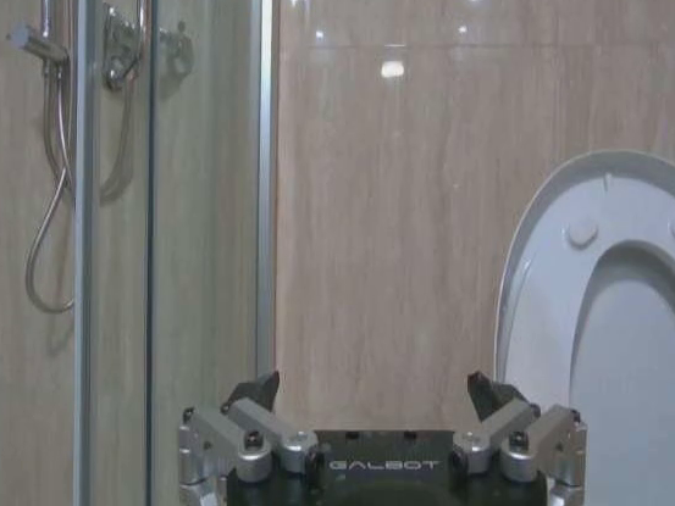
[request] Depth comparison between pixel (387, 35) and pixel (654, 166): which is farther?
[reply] pixel (387, 35)
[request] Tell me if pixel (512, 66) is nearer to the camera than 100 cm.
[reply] yes
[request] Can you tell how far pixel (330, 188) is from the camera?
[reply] 84.0 cm
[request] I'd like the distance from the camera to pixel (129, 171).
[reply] 45.6 cm
